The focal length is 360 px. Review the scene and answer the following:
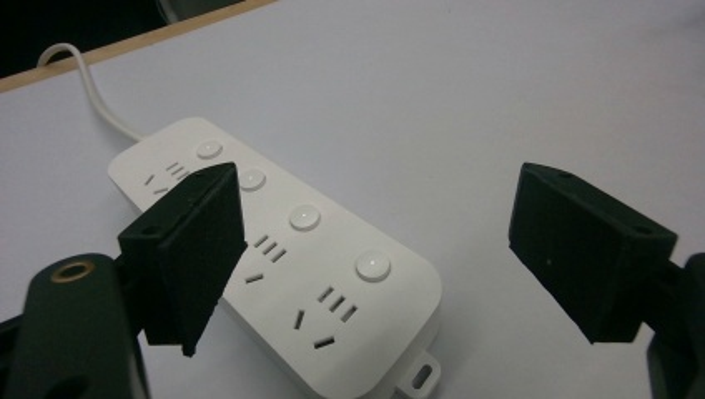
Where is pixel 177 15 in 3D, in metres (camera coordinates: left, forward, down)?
(0.649, 1.323, -0.680)

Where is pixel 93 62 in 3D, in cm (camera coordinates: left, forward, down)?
(30.6, 42.4, -16.3)

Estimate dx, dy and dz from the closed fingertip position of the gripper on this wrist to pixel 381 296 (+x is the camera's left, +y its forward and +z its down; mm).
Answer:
(-2, 35, 37)

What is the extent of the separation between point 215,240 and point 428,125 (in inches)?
8.24

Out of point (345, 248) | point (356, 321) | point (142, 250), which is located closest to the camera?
point (142, 250)

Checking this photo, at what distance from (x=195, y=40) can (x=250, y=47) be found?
0.075 m

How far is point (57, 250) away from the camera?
0.214m

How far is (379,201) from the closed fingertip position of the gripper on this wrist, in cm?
10.9

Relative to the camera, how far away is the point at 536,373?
148 mm

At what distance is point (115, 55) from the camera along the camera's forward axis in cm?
43.8

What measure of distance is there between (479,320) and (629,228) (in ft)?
0.353

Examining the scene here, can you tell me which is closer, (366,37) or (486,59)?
(486,59)

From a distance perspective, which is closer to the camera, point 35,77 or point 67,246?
point 67,246

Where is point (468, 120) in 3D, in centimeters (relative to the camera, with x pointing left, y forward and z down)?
(-8.5, 26.6, -5.9)

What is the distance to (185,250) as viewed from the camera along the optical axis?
76 millimetres

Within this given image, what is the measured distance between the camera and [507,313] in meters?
0.166

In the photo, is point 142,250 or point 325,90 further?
point 325,90

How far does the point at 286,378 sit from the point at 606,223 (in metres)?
0.137

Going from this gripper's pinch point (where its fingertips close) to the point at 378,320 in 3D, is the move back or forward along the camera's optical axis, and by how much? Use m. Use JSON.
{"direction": "forward", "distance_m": 0.028}

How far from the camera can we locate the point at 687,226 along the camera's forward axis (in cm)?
18.7

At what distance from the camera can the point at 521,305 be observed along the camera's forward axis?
0.168m

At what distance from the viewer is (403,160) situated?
0.244 m

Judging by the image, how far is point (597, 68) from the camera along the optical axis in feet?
0.974

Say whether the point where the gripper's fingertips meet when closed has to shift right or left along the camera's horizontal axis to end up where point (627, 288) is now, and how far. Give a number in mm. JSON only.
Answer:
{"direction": "right", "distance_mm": 45}

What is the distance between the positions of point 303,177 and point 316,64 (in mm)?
160

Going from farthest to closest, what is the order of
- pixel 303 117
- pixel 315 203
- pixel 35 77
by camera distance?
pixel 35 77
pixel 303 117
pixel 315 203

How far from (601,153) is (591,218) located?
19.0 cm
